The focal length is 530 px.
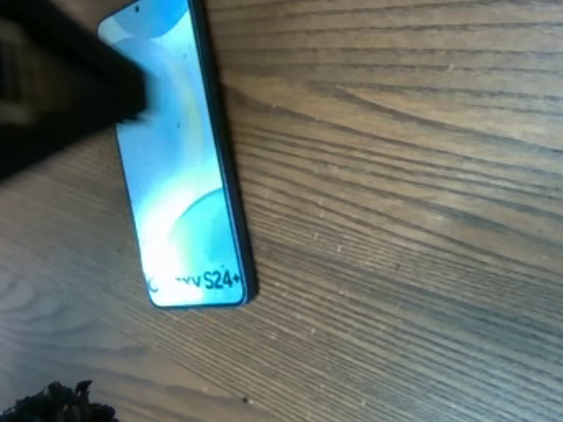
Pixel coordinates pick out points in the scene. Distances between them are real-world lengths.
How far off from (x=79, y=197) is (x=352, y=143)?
0.650ft

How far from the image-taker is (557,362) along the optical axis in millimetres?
178

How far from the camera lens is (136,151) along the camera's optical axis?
29.3 centimetres

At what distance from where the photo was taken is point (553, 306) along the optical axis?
0.580 ft

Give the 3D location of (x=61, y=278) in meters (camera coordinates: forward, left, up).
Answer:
(0.370, 0.143, -0.045)

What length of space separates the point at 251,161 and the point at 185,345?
0.379 feet

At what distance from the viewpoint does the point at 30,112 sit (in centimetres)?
15.6

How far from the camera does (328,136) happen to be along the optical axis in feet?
0.746

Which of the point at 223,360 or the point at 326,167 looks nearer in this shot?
the point at 326,167

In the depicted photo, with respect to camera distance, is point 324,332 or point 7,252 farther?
point 7,252

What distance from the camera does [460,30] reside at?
0.614ft

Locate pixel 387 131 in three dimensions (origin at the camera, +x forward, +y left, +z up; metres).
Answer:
(0.210, -0.043, 0.032)

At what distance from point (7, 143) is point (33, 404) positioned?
8.3cm

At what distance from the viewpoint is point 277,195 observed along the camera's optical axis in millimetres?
248

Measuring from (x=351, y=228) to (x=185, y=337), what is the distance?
128 mm

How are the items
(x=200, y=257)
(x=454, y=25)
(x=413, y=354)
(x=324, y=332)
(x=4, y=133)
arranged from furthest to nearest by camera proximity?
1. (x=200, y=257)
2. (x=324, y=332)
3. (x=413, y=354)
4. (x=454, y=25)
5. (x=4, y=133)

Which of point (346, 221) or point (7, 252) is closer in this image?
point (346, 221)

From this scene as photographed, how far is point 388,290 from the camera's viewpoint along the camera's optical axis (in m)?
0.218

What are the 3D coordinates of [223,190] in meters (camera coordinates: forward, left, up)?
(0.258, 0.026, 0.010)

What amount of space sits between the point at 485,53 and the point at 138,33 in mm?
177

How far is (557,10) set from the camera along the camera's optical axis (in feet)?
0.546

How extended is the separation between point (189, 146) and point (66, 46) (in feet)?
0.341

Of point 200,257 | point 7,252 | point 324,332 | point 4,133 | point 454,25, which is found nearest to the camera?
point 4,133
